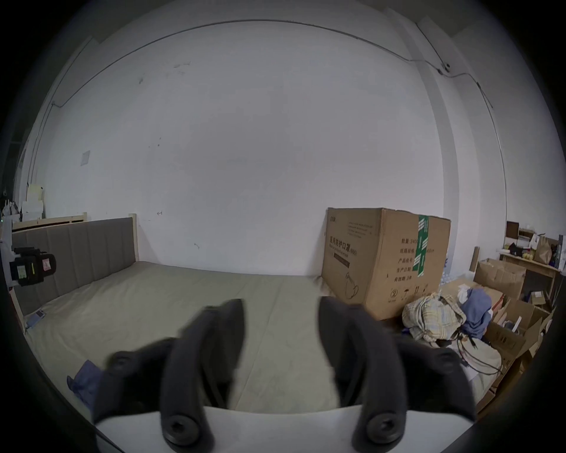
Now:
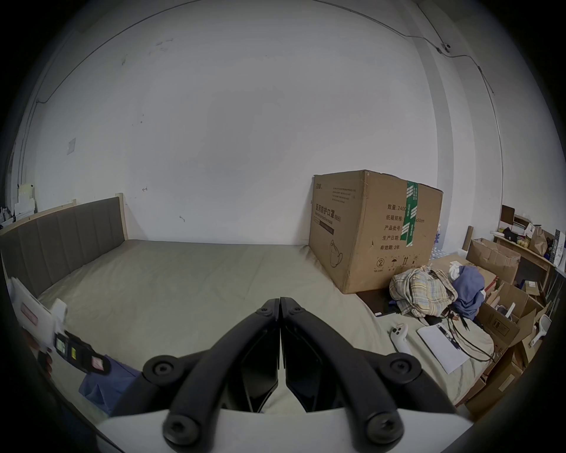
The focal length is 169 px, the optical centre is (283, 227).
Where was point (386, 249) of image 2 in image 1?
[400, 280]
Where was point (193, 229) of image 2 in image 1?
[207, 256]
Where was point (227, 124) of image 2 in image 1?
[245, 155]
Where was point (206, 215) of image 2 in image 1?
[222, 244]
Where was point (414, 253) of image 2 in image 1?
[425, 282]
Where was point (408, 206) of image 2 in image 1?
[419, 239]
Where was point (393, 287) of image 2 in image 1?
[406, 315]
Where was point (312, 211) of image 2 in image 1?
[326, 242]
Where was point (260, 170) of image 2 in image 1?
[276, 203]
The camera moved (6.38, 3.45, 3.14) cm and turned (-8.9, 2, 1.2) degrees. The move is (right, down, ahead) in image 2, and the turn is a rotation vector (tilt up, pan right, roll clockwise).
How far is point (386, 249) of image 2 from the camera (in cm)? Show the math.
Same point in image 1: (400, 280)
Lens distortion: too large to triangulate
Estimated depth ≈ 63.8 cm
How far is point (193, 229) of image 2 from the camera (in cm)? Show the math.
Same point in image 1: (207, 256)
Lens distortion: too large to triangulate
Estimated depth ≈ 113.3 cm
